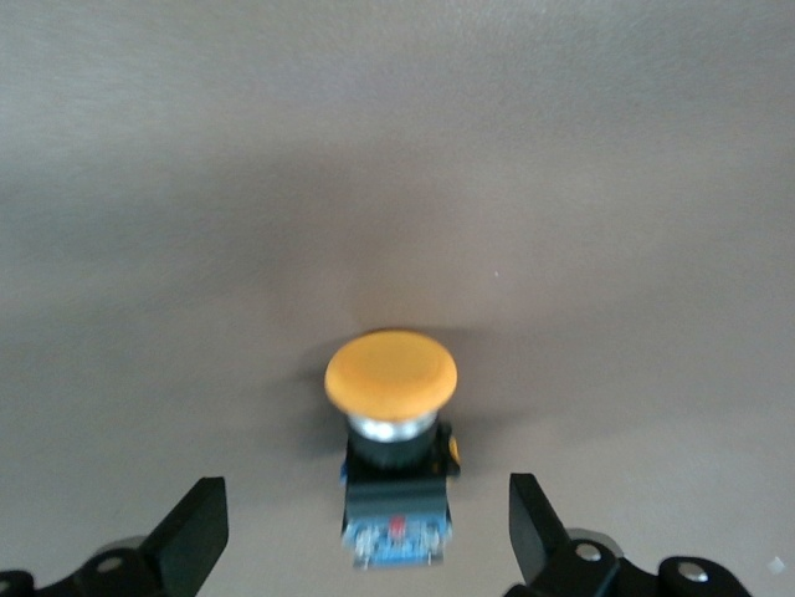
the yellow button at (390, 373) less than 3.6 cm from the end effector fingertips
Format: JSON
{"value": false}
